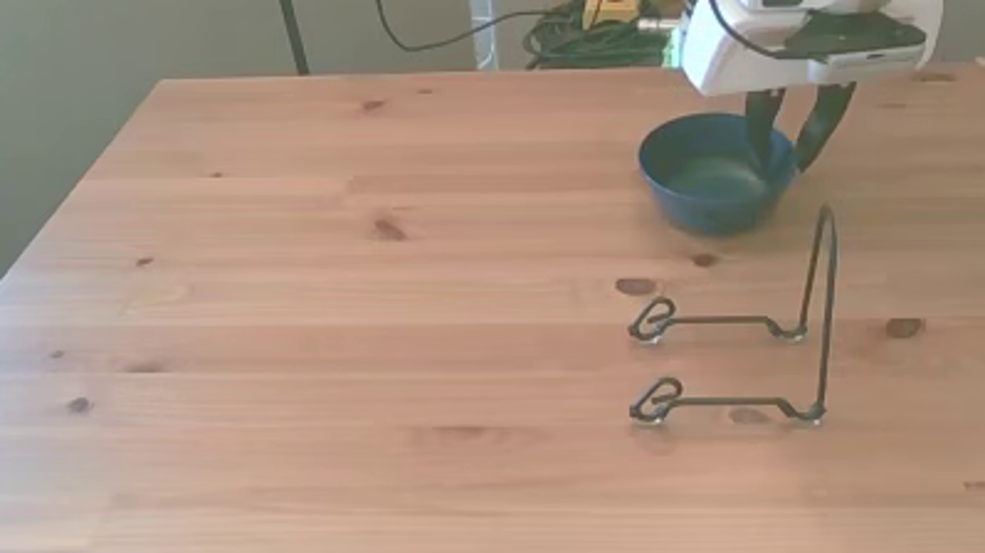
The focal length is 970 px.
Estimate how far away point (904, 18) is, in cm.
70.6
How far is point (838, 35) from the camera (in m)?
0.70
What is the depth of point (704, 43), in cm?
66.8
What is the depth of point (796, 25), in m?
0.68
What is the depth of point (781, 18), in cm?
65.3
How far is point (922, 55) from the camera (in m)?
0.73
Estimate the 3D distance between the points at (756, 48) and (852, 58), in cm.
8.4
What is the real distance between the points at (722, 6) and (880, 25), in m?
0.13
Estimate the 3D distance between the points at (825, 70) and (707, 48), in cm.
10.3
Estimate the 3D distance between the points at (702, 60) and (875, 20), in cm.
13.4
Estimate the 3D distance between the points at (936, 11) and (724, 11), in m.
0.17
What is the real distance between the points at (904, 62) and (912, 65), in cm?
0.8
